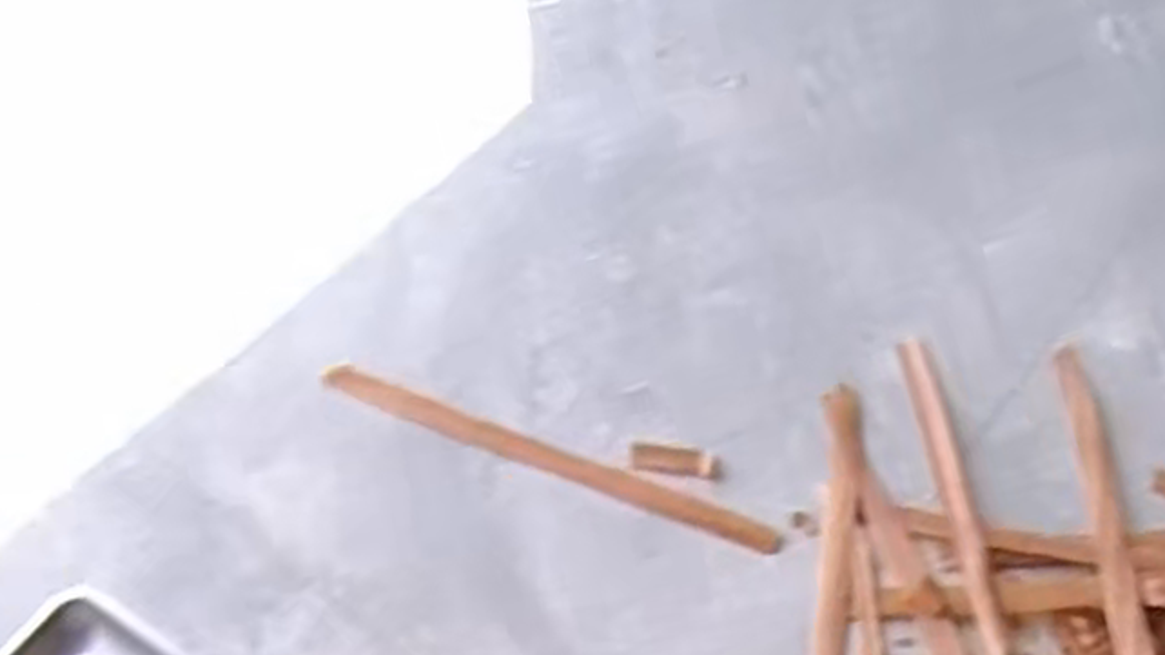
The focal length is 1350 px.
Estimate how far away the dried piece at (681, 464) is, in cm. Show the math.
Edge pixels: (628, 454), (722, 468)
Physical size ≈ 5.6 cm
Size in the image = √((722 - 628)² + (468 - 454)²) = 95 px
Distance = focal length · physical size / size in the image = 1350 · 5.6 / 95 = 79.6 cm
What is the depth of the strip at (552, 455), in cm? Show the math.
Edge pixels: (325, 375), (782, 545)
Physical size ≈ 28.8 cm
Size in the image = √((782 - 325)² + (545 - 375)²) = 488 px
Distance = focal length · physical size / size in the image = 1350 · 28.8 / 488 = 79.7 cm
